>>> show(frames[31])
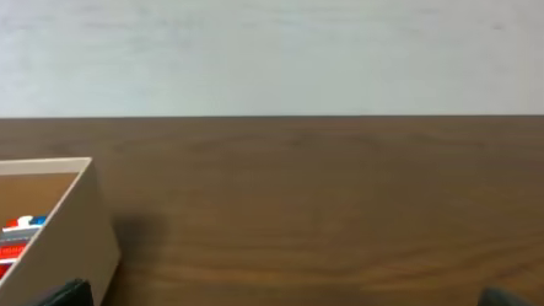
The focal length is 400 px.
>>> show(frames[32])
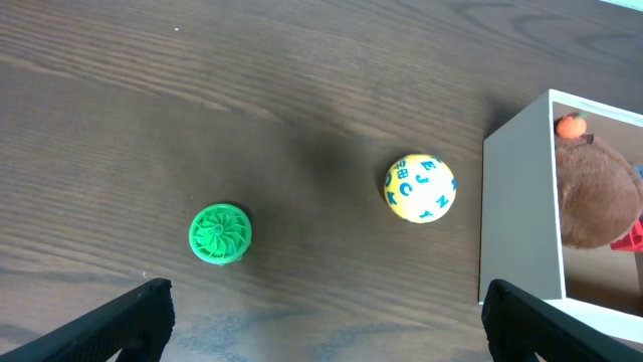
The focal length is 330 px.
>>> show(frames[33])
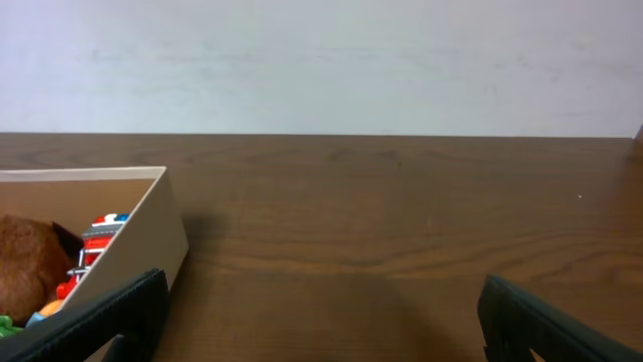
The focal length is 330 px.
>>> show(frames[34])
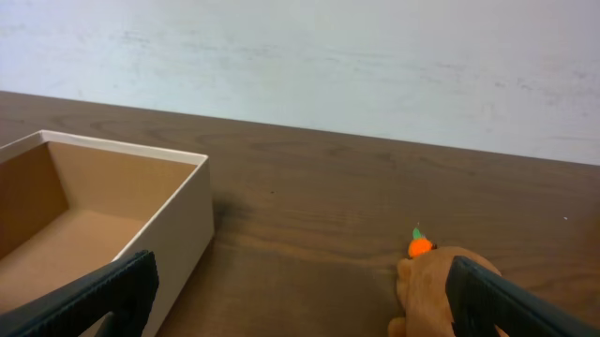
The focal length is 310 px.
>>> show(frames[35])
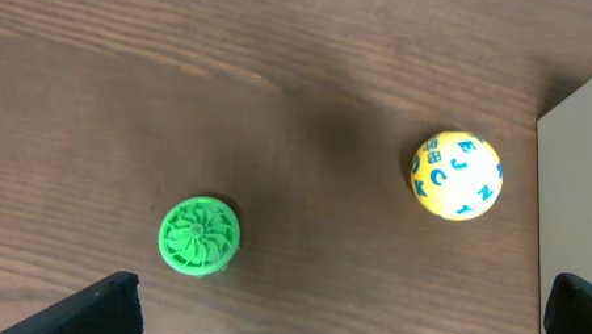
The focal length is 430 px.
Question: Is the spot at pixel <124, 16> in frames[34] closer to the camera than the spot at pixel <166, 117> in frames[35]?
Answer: No.

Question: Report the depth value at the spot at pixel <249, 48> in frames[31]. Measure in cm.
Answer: ~56.6 cm.

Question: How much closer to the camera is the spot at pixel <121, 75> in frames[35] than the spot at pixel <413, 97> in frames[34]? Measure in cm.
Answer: 19.9 cm.

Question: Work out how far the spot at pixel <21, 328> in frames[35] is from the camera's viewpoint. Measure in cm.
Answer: ~7.4 cm.

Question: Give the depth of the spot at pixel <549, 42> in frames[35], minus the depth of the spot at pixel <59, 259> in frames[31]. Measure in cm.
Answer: 15.4 cm.

